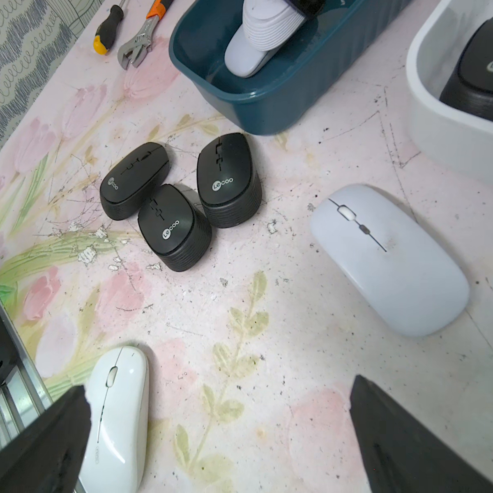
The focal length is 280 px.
Query: which direction should the robot hand go, and how much, to face the neighbour black mouse near (x=228, y=180) straight on
A. right: 0.8cm, then down: 2.2cm B. right: 0.8cm, then up: 2.2cm
Result: B
Query: Check whether the white mouse near (x=409, y=279) sits less than 30cm away from the jaw tips.
A. No B. Yes
Result: B
Query: How far forward of the tool tip is the neighbour black mouse near (x=228, y=180), along the tool axis?
A. 9.0cm B. 18.3cm C. 36.9cm D. 4.5cm
Result: B
